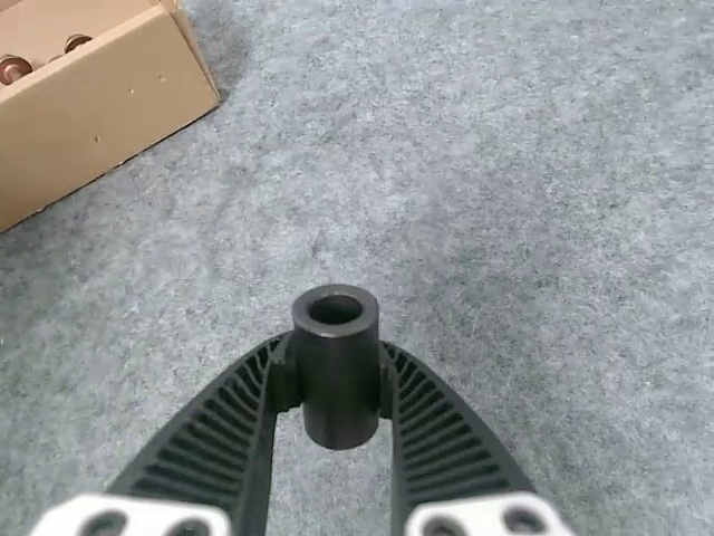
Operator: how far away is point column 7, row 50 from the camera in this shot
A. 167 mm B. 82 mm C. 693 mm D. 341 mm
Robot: D
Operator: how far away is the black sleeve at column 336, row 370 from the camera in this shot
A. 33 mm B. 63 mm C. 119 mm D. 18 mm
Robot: C
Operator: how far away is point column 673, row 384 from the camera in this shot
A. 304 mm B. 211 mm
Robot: B
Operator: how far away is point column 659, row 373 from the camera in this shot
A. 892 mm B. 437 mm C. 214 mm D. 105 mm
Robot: C
